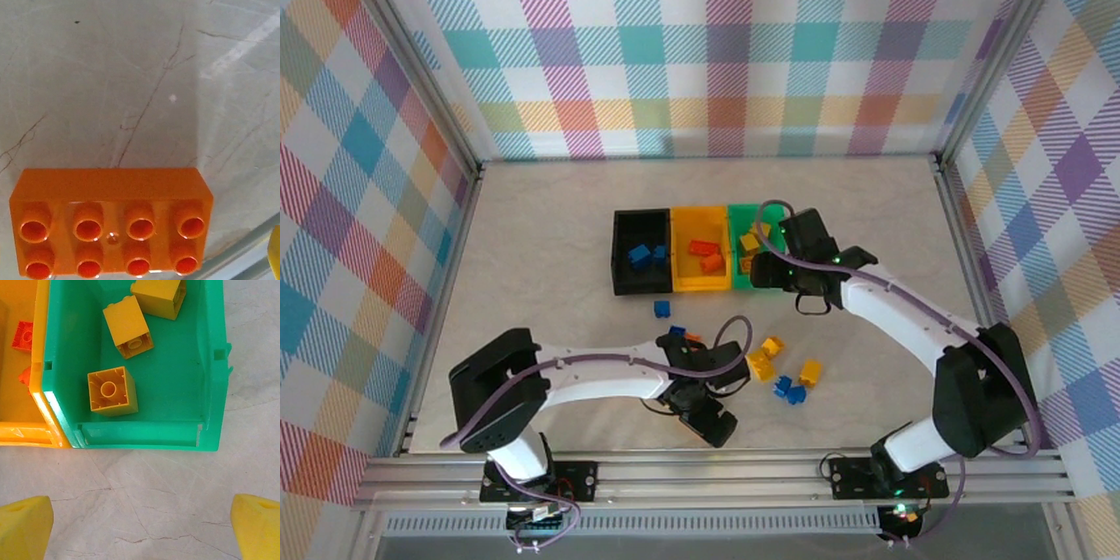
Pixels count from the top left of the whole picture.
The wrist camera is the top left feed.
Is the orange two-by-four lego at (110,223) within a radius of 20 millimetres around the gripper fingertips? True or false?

true

